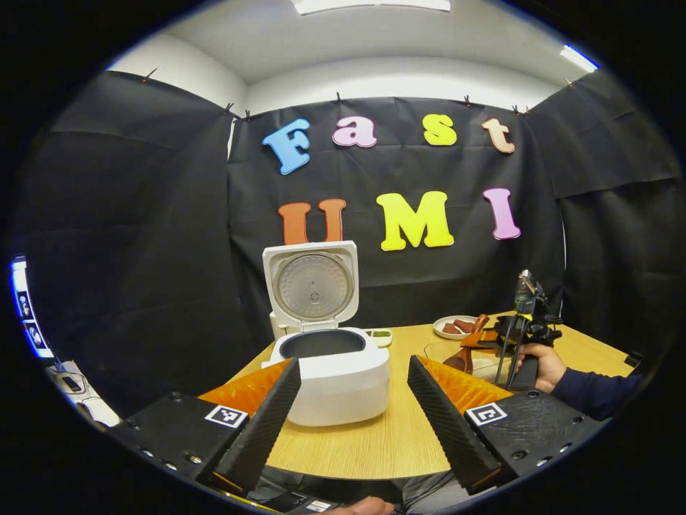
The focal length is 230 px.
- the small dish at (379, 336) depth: 76.0 centimetres
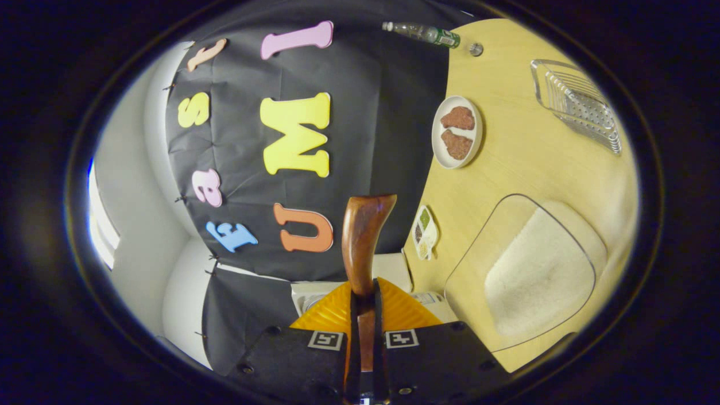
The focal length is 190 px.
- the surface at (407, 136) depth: 58.8 centimetres
